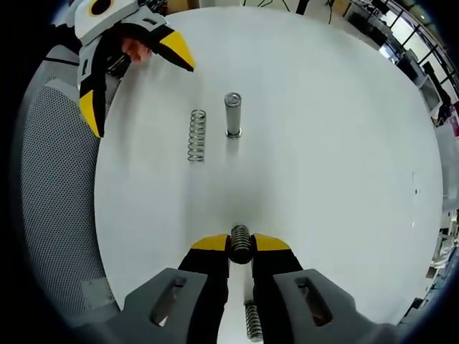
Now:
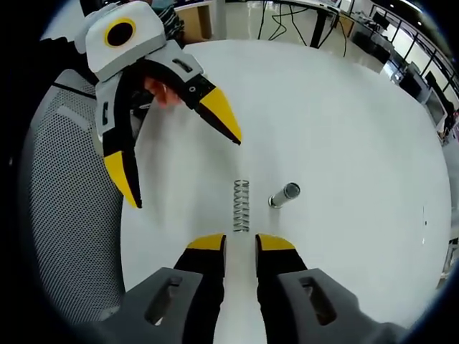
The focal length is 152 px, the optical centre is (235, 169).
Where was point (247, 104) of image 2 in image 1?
[219, 56]
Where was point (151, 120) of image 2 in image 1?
[127, 79]
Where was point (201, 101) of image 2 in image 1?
[160, 41]
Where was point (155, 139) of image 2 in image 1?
[130, 92]
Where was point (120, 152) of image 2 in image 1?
[91, 91]
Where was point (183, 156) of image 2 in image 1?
[151, 103]
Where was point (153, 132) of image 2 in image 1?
[129, 88]
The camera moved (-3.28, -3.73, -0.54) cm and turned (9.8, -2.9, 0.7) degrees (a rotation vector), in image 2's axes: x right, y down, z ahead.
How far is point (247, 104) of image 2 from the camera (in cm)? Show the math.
In image 1: (219, 56)
Lens distortion: too large to triangulate
Depth ≈ 20.1 cm
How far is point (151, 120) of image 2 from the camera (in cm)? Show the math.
In image 1: (127, 79)
Lens distortion: too large to triangulate
Depth ≈ 20.1 cm
